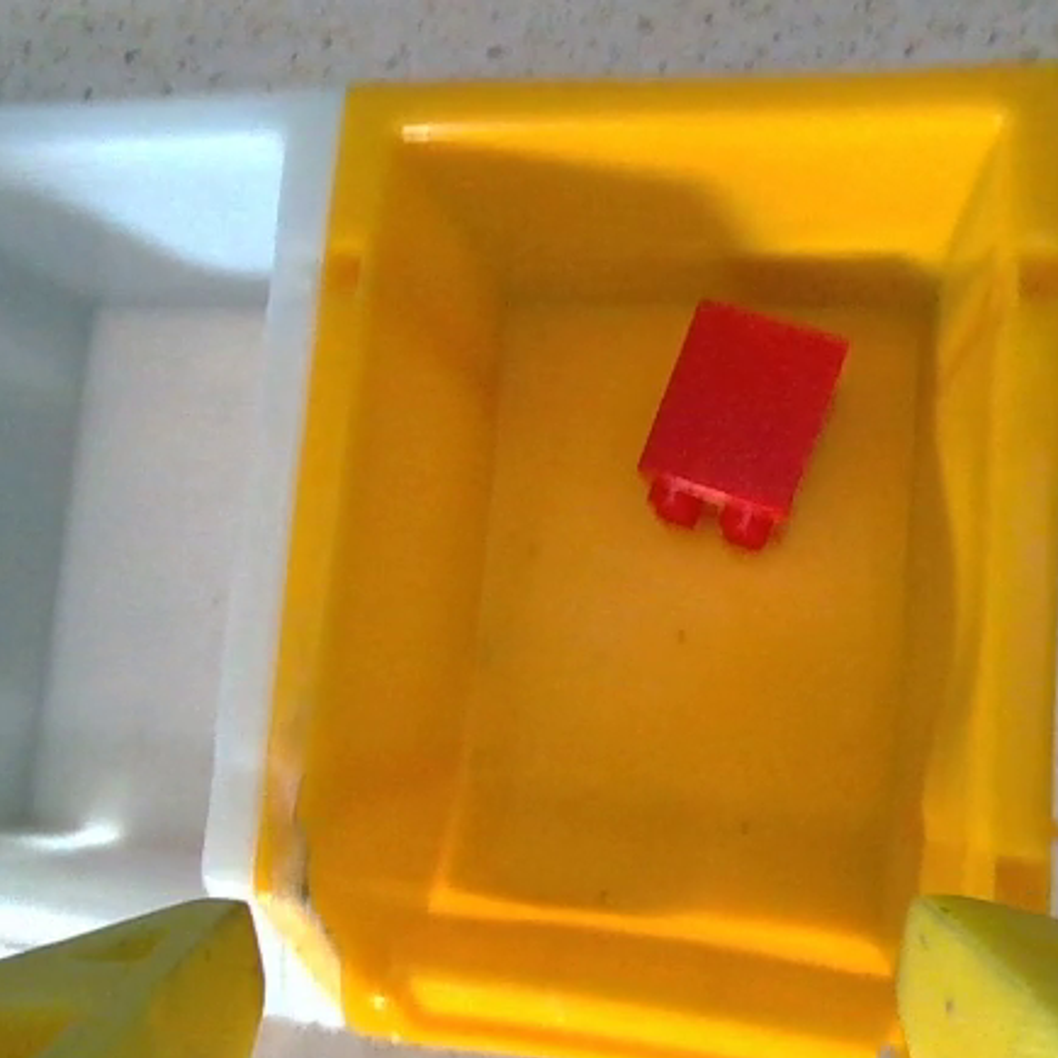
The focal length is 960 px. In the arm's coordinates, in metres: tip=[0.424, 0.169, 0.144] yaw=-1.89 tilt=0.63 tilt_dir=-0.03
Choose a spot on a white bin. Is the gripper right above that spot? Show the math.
White bin: pixel (25, 171)
Going straight down, the gripper lands at: (689, 819)
Error right in the picture ≈ -0.126 m
Error up in the picture ≈ 0.134 m
Picture right, in the arm's axes = (cos(yaw), sin(yaw)) = (cos(-1.89), sin(-1.89)) = (-0.314, -0.949)
Picture up, in the arm's axes = (-sin(yaw), cos(yaw)) = (0.949, -0.314)
Move = error right × picture right + error up × picture up = -0.126 × (-0.314, -0.949) + 0.134 × (0.949, -0.314) = (0.167, 0.077) m
New position = tip + move = (0.424, 0.169) + (0.167, 0.077) = (0.591, 0.246) m
Length of the move = √(0.167² + 0.077²) = 0.184 m
Lined up (within 0.02 m)? 0.184 ≥ 0.02, so no
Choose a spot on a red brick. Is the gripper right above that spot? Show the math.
Red brick: pixel (743, 419)
Going straight down, the gripper lands at: (689, 819)
Error right in the picture ≈ 0.015 m
Error up in the picture ≈ 0.082 m
Picture right, in the arm's axes = (cos(yaw), sin(yaw)) = (cos(-1.89), sin(-1.89)) = (-0.314, -0.949)
Picture up, in the arm's axes = (-sin(yaw), cos(yaw)) = (0.949, -0.314)
Move = error right × picture right + error up × picture up = 0.015 × (-0.314, -0.949) + 0.082 × (0.949, -0.314) = (0.073, -0.040) m
New position = tip + move = (0.424, 0.169) + (0.073, -0.040) = (0.497, 0.129) m
Length of the move = √(0.073² + (-0.040)²) = 0.083 m
Lined up (within 0.02 m)? 0.083 ≥ 0.02, so no
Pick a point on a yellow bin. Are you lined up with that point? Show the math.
Yellow bin: pixel (974, 487)
Going straight down, the gripper lands at: (689, 819)
Error right in the picture ≈ 0.052 m
Error up in the picture ≈ 0.058 m
Picture right, in the arm's axes = (cos(yaw), sin(yaw)) = (cos(-1.89), sin(-1.89)) = (-0.314, -0.949)
Picture up, in the arm's axes = (-sin(yaw), cos(yaw)) = (0.949, -0.314)
Move = error right × picture right + error up × picture up = 0.052 × (-0.314, -0.949) + 0.058 × (0.949, -0.314) = (0.039, -0.068) m
New position = tip + move = (0.424, 0.169) + (0.039, -0.068) = (0.463, 0.101) m
Length of the move = √(0.039² + (-0.068)²) = 0.078 m
Lined up (within 0.02 m)? 0.078 ≥ 0.02, so no
